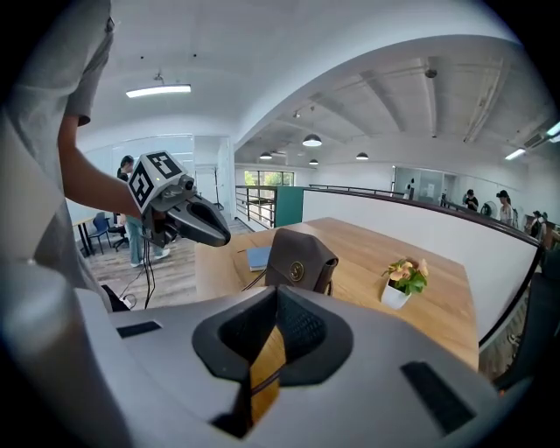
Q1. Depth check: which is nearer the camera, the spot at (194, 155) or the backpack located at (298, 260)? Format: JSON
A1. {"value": "backpack located at (298, 260)"}

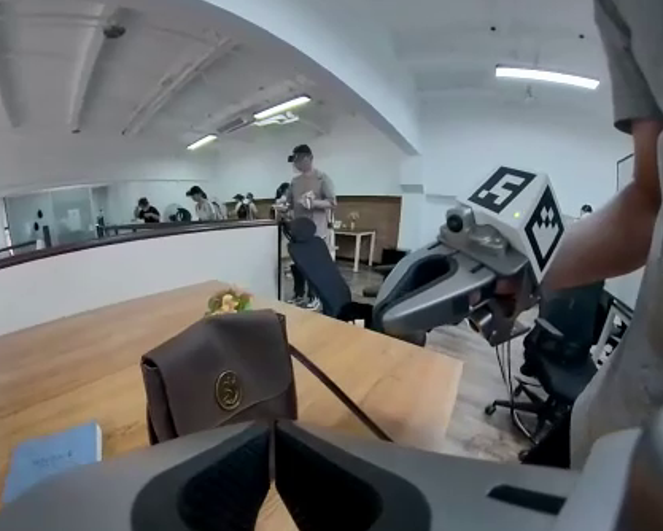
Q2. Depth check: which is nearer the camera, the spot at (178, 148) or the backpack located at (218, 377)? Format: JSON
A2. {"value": "backpack located at (218, 377)"}

